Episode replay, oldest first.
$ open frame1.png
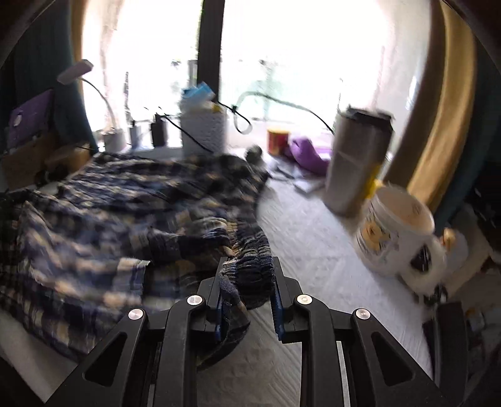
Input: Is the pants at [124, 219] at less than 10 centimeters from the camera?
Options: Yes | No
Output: No
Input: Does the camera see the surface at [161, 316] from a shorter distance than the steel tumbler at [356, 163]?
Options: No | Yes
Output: Yes
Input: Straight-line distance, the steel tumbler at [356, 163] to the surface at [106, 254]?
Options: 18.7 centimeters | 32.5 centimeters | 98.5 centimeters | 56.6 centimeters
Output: 32.5 centimeters
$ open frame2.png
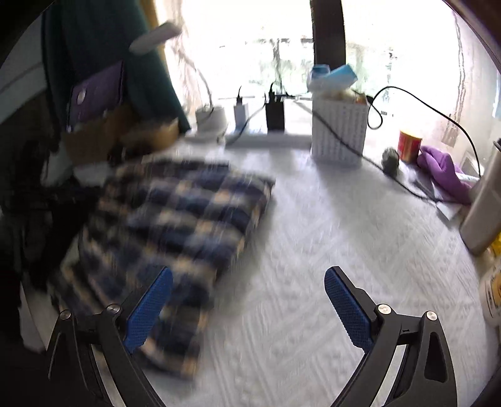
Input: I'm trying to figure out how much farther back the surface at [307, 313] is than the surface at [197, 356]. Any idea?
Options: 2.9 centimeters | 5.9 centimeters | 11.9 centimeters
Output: 2.9 centimeters
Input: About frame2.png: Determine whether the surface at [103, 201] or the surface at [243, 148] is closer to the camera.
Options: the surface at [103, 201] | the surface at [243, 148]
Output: the surface at [103, 201]
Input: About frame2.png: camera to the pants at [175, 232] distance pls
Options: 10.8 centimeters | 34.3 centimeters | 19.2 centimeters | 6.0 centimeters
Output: 19.2 centimeters
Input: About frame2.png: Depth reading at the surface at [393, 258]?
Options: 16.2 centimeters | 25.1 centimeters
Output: 16.2 centimeters
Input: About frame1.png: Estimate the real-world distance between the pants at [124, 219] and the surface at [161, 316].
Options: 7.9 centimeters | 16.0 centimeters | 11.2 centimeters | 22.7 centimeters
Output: 22.7 centimeters
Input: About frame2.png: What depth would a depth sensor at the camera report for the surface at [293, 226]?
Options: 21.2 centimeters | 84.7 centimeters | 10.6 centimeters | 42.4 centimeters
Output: 21.2 centimeters
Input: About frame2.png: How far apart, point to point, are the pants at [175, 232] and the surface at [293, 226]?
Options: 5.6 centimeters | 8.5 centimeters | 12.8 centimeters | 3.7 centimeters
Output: 12.8 centimeters
